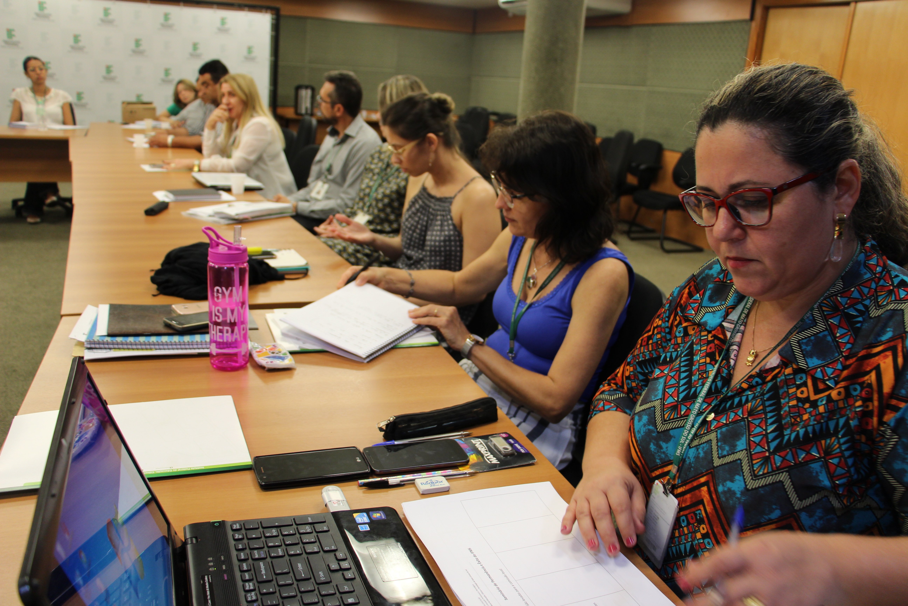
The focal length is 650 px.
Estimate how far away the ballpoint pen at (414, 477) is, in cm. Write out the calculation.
Opposite edges: (358, 485), (477, 472)
Real span parallel to the image plane: about 19.2 cm
Apparent span = sqrt((477 - 358)^2 + (485 - 472)^2) = 120 px
Distance = focal length * real span / apparent span = 650 * 19.2 / 120 = 104.0 cm
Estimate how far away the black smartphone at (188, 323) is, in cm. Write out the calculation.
Opposite edges: (164, 323), (208, 318)
Real span parallel to the image plane: about 10.7 cm
Apparent span = sqrt((208 - 164)^2 + (323 - 318)^2) = 44 px
Distance = focal length * real span / apparent span = 650 * 10.7 / 44 = 158.1 cm
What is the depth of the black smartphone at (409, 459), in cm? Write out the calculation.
Opposite edges: (367, 462), (465, 452)
Real span parallel to the image plane: about 16.8 cm
Apparent span = sqrt((465 - 367)^2 + (462 - 452)^2) = 99 px
Distance = focal length * real span / apparent span = 650 * 16.8 / 99 = 110.3 cm
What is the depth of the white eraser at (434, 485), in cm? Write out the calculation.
Opposite edges: (416, 487), (448, 482)
Real span parallel to the image plane: about 5.2 cm
Apparent span = sqrt((448 - 416)^2 + (487 - 482)^2) = 32 px
Distance = focal length * real span / apparent span = 650 * 5.2 / 32 = 105.6 cm
